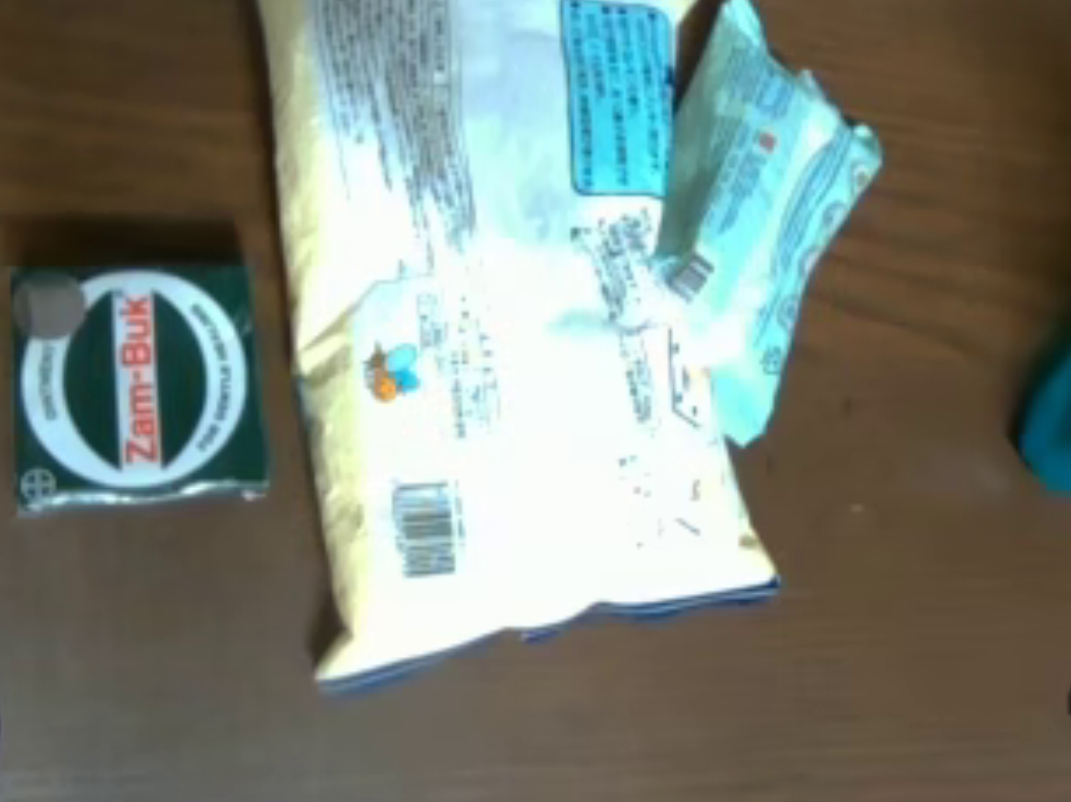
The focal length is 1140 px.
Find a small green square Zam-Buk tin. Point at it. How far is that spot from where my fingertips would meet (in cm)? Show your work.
Where the fingertips would meet: at (513, 685), depth ≈ 9.5 cm
Small green square Zam-Buk tin: at (138, 334), depth ≈ 29.4 cm
Ahead = object depth - fingertip depth = 29.4 - 9.5 = 19.9 cm
Right of the fingertips ≈ -9.9 cm
Down from the fingertips ≈ -2.0 cm
Distance = sqrt(ahead^2 + right^2 + down^2) = sqrt(19.9^2 + (-9.9)^2 + (-2.0)^2) = 22.3 cm
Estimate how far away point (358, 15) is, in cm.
29.7
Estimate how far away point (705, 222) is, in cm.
34.6
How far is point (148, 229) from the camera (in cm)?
32.4
